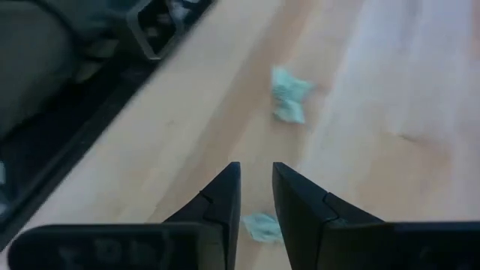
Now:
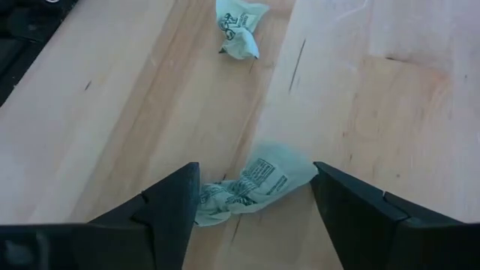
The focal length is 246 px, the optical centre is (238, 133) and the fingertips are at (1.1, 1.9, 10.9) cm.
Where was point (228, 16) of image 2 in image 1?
[280, 87]
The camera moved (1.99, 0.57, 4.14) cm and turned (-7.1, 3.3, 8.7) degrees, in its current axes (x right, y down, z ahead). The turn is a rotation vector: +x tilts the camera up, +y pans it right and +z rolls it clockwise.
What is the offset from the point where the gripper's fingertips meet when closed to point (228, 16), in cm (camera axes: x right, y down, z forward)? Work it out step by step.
Same point in image 1: (280, 87)
Lens distortion: small
With the camera's turn undone = (280, 87) rotated by (7.1, -3.3, -8.7) degrees = (257, 50)
Shift in y = 50 − 16 = 34 px
Pixels from centre = 50 − 133 = -83 px
Depth = (focal length × move down − pixels from centre × move ahead) / shift = (246 × 0.57 − (-83) × 4.14) / 34 = (140.22 − (-343.62)) / 34 = 483.84 / 34 = 14.2 cm
Right of the camera = (x − centre x) × depth / focal length = (228 − 238) × 14.2 / 246 = -0.6 cm
Down from the camera = (y − centre y) × depth / focal length = (16 − 133) × 14.2 / 246 = -6.8 cm
Offset = (right, down, depth) − fingertips = (-0.6, -6.8, 14.2) − (1.1, 1.9, 10.9) = (-1.7, -8.7, 3.3) cm
If I closed now, would that point be between the fingertips? no
